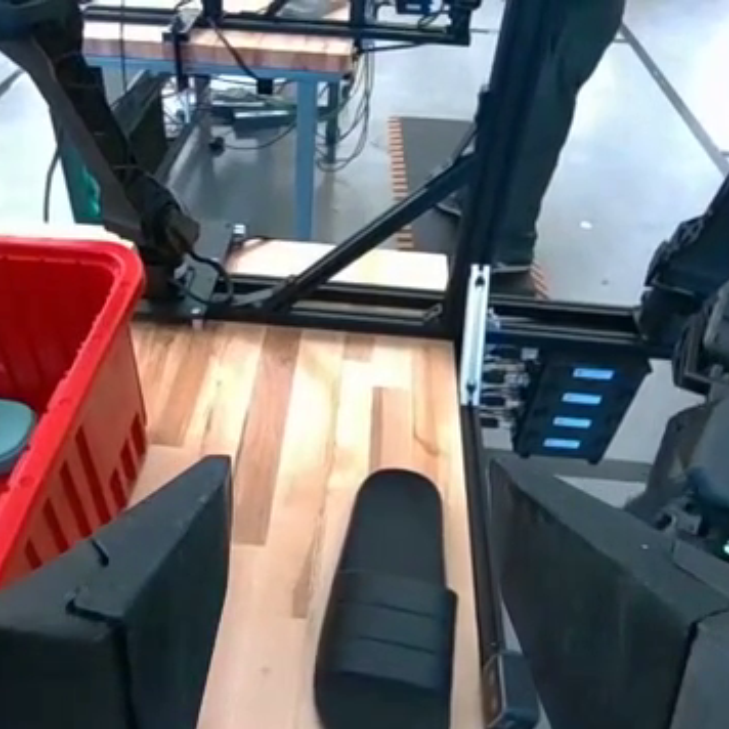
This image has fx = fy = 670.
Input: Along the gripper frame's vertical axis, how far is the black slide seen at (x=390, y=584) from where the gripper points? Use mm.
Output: Go 262mm down.
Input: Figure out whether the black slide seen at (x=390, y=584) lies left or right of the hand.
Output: Right for the black slide seen at (x=390, y=584).
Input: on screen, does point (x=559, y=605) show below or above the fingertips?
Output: In the 2D image, point (x=559, y=605) is below the fingertips.
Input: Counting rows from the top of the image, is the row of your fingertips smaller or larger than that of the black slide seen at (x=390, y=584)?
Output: The row number is smaller for the fingertips.
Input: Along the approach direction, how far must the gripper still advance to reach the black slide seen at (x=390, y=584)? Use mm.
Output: 317mm along the approach axis.
